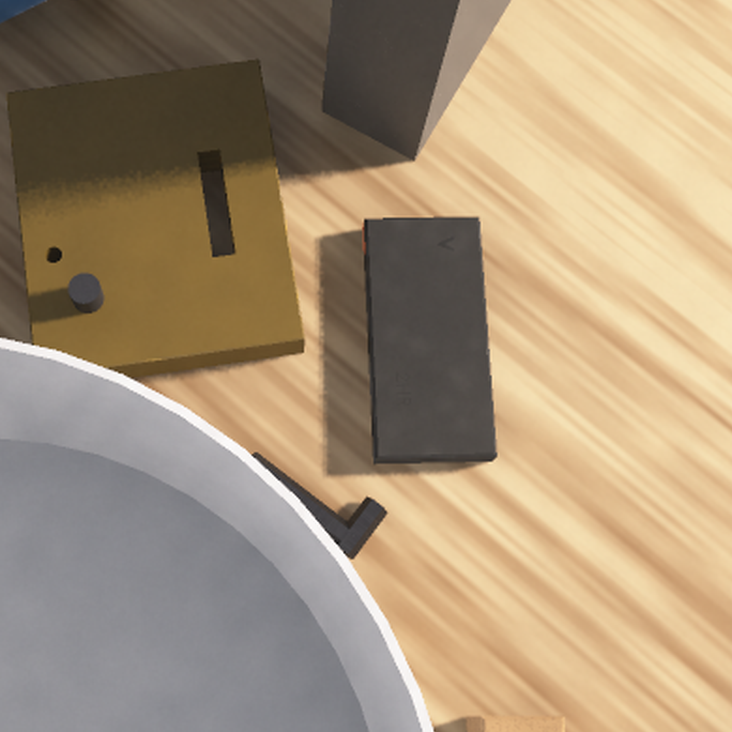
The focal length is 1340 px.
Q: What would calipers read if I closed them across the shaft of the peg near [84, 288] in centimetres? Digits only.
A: 0.9
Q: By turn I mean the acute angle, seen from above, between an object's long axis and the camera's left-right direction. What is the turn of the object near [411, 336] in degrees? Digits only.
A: 88
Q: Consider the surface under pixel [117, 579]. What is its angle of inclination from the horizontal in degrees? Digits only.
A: 0
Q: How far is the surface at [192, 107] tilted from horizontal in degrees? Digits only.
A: 0
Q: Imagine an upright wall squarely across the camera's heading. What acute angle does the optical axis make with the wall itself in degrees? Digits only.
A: 15
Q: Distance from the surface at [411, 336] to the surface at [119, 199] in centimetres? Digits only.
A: 9.3
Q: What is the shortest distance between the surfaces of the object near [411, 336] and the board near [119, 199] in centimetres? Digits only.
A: 1.9
